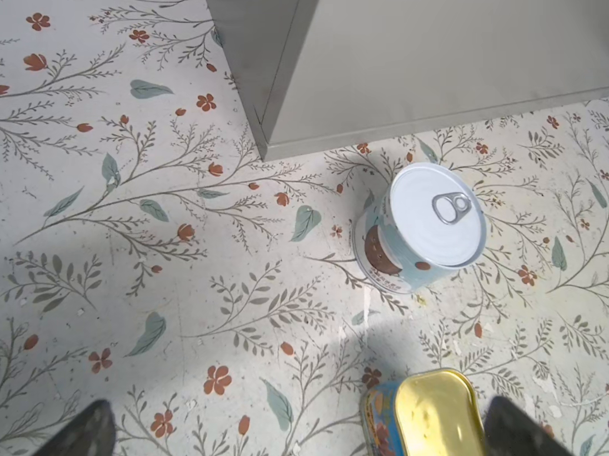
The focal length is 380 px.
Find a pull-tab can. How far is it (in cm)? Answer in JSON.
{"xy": [421, 227], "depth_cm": 24.8}
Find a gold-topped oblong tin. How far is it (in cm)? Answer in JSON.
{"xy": [421, 412], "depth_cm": 20.9}
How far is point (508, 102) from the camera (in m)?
0.39
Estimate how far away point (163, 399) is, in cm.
21.9
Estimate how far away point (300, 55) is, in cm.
21.3
